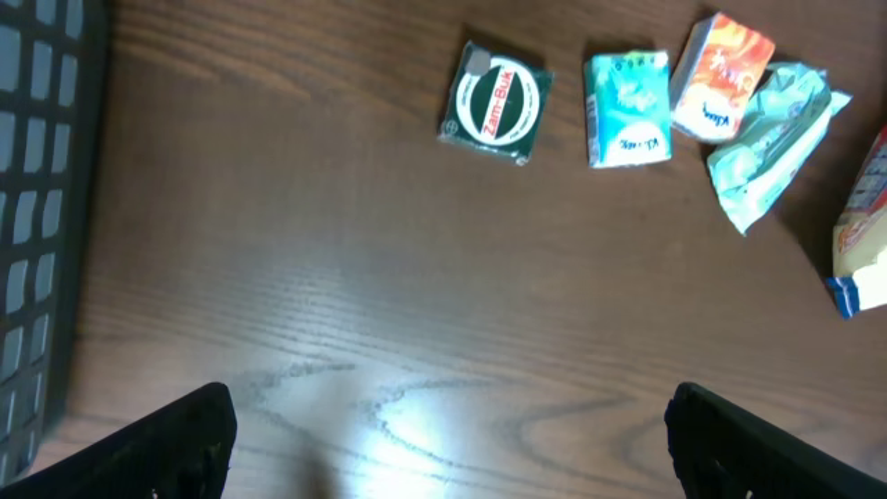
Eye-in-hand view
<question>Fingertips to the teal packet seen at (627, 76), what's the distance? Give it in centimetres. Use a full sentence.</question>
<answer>Distance from the claw tips to the teal packet seen at (627, 76) is estimated at 28.1 cm.</answer>
